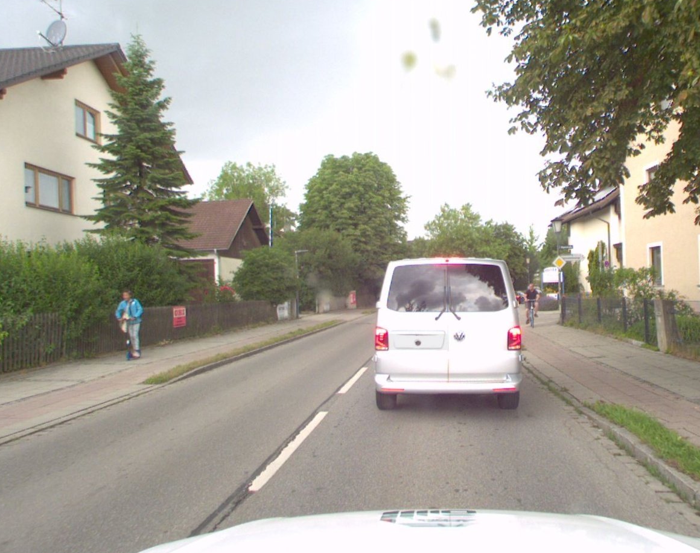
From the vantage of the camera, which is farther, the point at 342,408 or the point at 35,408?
the point at 35,408

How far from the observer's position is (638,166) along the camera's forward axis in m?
20.8

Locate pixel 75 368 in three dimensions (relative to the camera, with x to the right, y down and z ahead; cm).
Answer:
(-534, 182, 1239)

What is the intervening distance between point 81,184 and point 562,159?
18238mm

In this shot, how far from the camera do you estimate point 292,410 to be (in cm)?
777

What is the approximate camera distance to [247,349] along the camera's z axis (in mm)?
15216

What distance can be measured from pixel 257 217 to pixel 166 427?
4386cm

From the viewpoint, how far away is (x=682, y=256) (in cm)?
1769

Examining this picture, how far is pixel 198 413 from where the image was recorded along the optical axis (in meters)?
7.90

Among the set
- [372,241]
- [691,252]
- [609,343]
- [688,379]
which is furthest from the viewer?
[372,241]

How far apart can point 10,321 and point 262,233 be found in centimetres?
4037

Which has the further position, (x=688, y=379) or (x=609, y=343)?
(x=609, y=343)

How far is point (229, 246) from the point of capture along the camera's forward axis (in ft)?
142

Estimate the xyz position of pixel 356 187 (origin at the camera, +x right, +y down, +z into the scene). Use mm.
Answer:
(893, -7817, 52823)

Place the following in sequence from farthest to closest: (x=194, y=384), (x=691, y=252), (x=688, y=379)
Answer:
1. (x=691, y=252)
2. (x=194, y=384)
3. (x=688, y=379)

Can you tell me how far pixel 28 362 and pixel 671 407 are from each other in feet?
37.4

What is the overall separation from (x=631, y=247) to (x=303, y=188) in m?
38.8

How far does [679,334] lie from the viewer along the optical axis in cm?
1286

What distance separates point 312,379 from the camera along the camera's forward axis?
10525mm

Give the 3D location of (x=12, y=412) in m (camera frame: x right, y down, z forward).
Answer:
(-4.45, 1.81, 8.46)

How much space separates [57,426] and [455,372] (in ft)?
15.9

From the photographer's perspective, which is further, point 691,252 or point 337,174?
point 337,174

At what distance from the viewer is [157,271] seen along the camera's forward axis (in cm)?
1799
